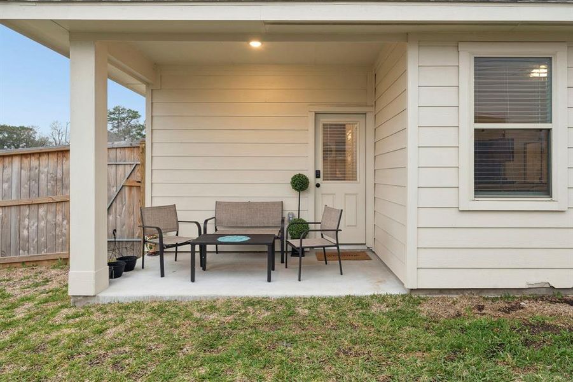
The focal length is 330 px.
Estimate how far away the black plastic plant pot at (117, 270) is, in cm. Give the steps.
Edge pixels: (116, 260), (116, 278)
True span ≈ 19.1 cm
Span in pixels = 278 - 260 = 18 px
Distance from the camera = focal length · true span / span in pixels = 330 · 19.1 / 18 = 350.2 cm
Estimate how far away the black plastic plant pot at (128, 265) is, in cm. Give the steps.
Edge pixels: (116, 258), (137, 258)
True span ≈ 24.4 cm
Span in pixels = 137 - 116 = 21 px
Distance from the camera = focal length · true span / span in pixels = 330 · 24.4 / 21 = 383.4 cm
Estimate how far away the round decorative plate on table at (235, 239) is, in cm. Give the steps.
Edge pixels: (216, 239), (250, 238)
True span ≈ 36.7 cm
Span in pixels = √((250 - 216)² + (239 - 238)²) = 34 px
Distance from the camera = focal length · true span / span in pixels = 330 · 36.7 / 34 = 356.2 cm
